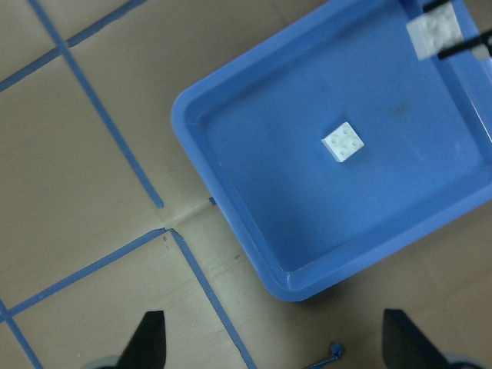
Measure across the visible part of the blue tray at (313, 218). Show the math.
Actual span ≈ 26.9 cm
Edge pixels: (290, 26), (416, 239)
Apparent span = sqrt((416 - 290)^2 + (239 - 26)^2) = 247 px
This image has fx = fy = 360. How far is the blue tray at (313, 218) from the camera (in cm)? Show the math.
Distance = focal length * actual span / apparent span = 360 * 26.9 / 247 = 39.2 cm
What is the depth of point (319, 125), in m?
0.414
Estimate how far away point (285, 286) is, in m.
0.406
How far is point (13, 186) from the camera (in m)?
0.431
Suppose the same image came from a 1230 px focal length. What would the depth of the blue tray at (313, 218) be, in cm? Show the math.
Distance = focal length * actual span / apparent span = 1230 * 26.9 / 247 = 134.0 cm
